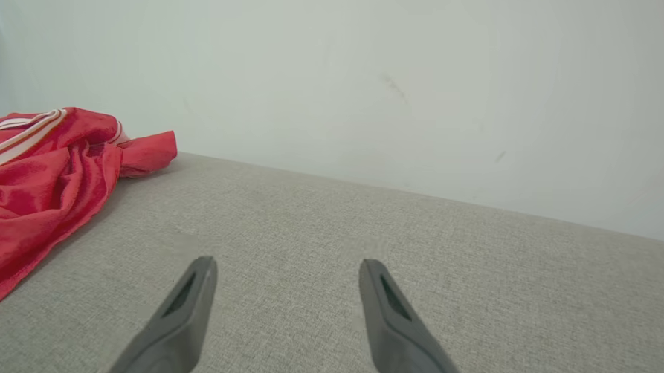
farther from camera (pixel (255, 212) vs pixel (545, 157))	pixel (545, 157)
farther from camera (pixel (326, 112) vs pixel (543, 30))	pixel (326, 112)
farther from camera (pixel (595, 364) vs pixel (416, 267))	pixel (416, 267)
pixel (590, 137) z-depth	0.474 m
3D dist pixel (545, 157) to pixel (595, 364)	0.362 m
pixel (416, 267) → pixel (543, 30) length	0.355 m
pixel (590, 137) / pixel (255, 212) distance	0.413 m
